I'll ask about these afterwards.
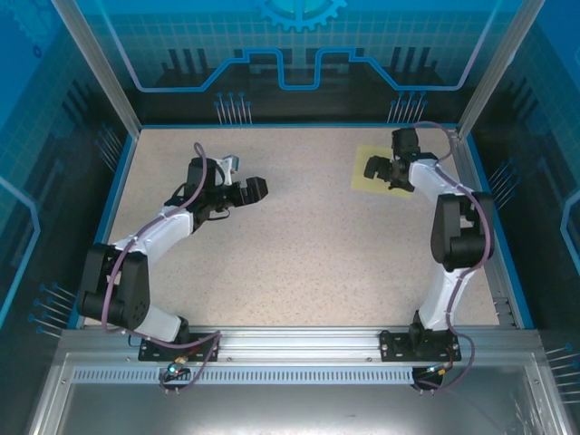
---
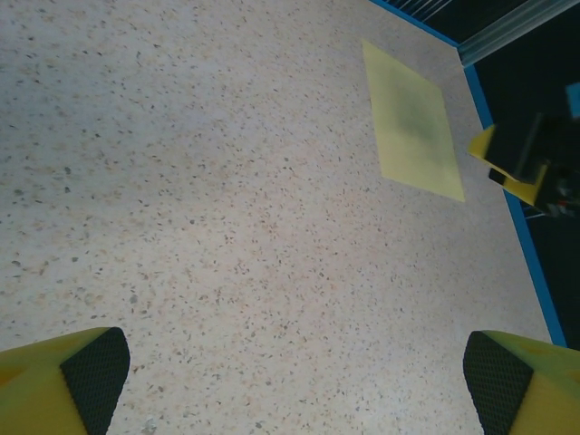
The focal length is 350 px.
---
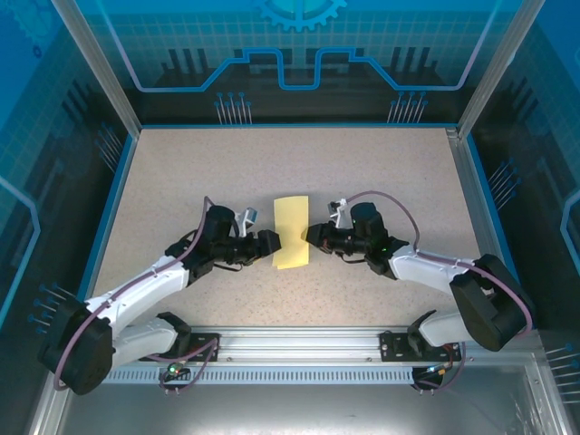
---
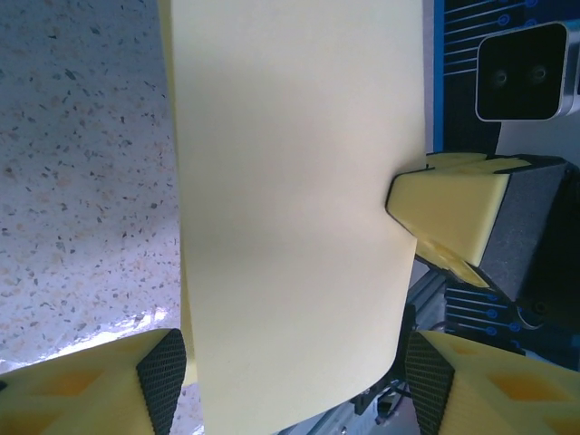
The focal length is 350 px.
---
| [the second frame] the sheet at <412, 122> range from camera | 48.5 centimeters |
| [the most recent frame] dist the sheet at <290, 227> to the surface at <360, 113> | 4.7 centimeters |
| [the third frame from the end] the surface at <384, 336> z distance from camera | 33.3 centimeters |
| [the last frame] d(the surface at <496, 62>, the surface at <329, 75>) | 11.4 centimeters |
